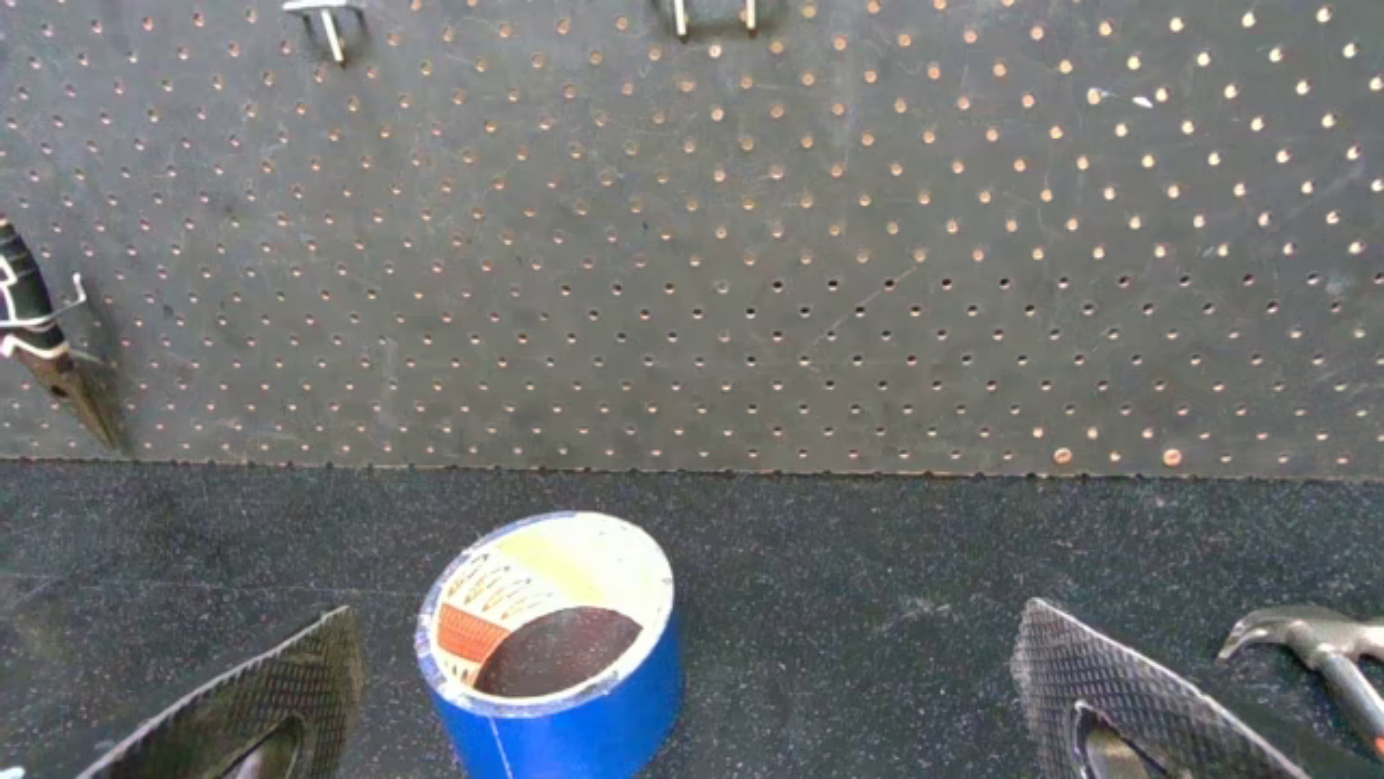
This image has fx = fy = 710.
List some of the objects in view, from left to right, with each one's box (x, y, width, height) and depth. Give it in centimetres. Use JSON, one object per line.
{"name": "blue tape roll", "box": [415, 513, 266, 266], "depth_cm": 21.2}
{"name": "metal claw hammer", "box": [1217, 606, 167, 154], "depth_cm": 25.4}

